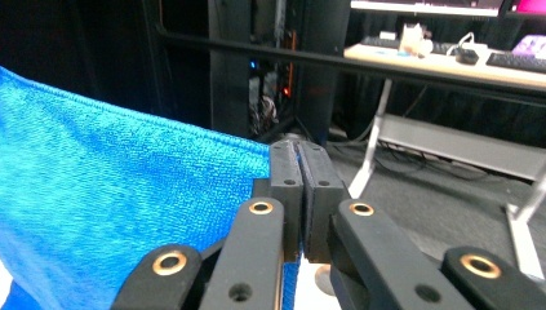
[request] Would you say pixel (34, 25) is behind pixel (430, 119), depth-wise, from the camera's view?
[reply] No.
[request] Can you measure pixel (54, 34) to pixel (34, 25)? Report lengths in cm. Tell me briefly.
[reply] The distance separating pixel (54, 34) and pixel (34, 25) is roughly 6.5 centimetres.
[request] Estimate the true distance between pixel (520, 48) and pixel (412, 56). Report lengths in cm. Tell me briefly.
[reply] In the real scene, pixel (520, 48) and pixel (412, 56) are separated by 41.0 centimetres, point to point.
